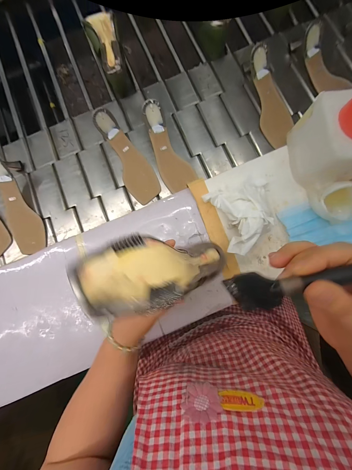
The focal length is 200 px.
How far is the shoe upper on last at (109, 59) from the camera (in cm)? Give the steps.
Edge pixels: (95, 13), (121, 98)
True size: about 22.0 cm
Size in pixels = sqrt((121 - 95)^2 + (98 - 13)^2) = 89 px
Distance = focal length * true size / size in pixels = 200 * 22.0 / 89 = 49.4 cm
